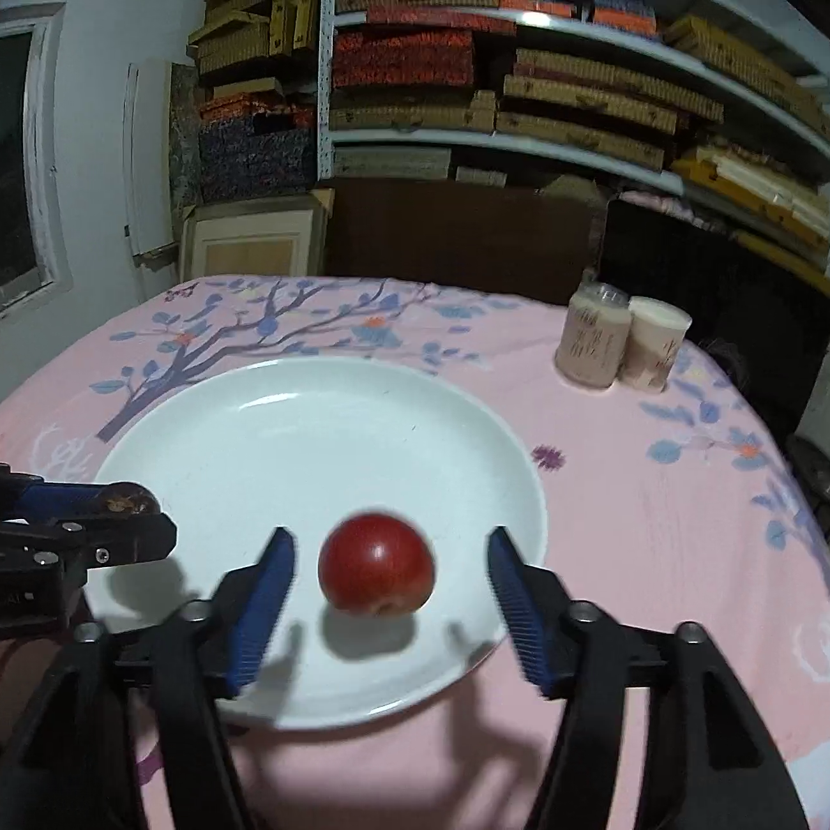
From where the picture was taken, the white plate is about 10 inches away.
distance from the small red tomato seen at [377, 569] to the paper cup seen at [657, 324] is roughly 13 inches
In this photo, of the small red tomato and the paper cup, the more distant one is the paper cup.
